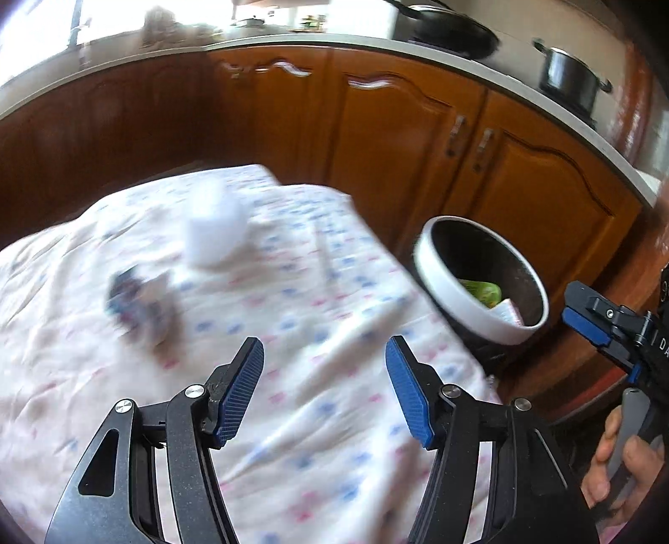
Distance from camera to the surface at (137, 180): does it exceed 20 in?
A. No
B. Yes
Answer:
B
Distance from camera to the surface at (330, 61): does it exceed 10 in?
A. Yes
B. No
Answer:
A
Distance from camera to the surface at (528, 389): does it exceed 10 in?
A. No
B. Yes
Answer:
B
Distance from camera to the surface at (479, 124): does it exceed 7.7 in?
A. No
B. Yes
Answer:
B
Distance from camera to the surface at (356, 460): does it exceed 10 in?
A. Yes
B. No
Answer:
B
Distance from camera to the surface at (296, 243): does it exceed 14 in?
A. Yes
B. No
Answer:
B
